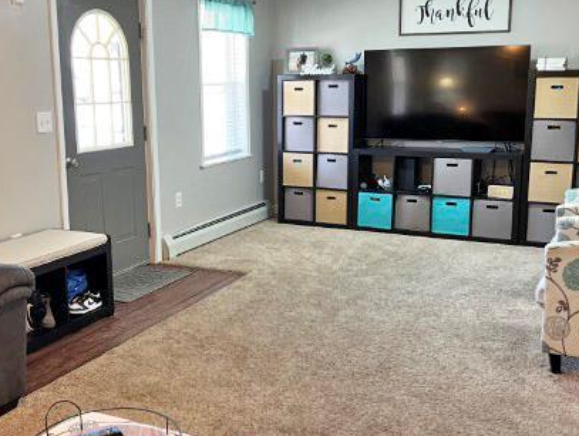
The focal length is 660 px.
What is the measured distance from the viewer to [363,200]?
6.28 meters

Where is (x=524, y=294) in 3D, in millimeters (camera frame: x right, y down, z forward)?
(1542, 499, 4413)

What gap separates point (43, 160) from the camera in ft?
13.2

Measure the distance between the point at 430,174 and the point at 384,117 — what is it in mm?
685

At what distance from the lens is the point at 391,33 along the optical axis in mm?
6351

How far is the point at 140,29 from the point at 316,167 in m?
2.27

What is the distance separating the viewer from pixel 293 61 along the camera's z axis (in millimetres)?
6633

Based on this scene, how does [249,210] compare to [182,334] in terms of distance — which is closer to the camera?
[182,334]

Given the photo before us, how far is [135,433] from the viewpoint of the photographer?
1.93 m

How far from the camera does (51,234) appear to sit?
3.92 metres

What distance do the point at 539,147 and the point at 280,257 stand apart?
2.36 m

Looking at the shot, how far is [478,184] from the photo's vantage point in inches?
233

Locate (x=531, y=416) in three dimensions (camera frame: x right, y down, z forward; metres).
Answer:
(1.02, 0.83, 2.84)

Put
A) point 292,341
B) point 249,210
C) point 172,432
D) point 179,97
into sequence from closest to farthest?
point 172,432, point 292,341, point 179,97, point 249,210

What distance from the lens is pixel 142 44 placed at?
16.1ft

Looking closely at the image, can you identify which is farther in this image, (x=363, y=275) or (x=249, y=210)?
(x=249, y=210)

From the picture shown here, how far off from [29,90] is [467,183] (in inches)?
145

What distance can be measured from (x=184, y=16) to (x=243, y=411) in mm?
3544

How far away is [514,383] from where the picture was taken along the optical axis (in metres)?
3.14

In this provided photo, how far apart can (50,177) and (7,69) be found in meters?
0.71

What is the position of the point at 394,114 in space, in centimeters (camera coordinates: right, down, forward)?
(98, -97, 621)

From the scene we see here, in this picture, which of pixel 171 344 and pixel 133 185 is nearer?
pixel 171 344

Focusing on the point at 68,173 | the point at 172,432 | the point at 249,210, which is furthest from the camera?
the point at 249,210
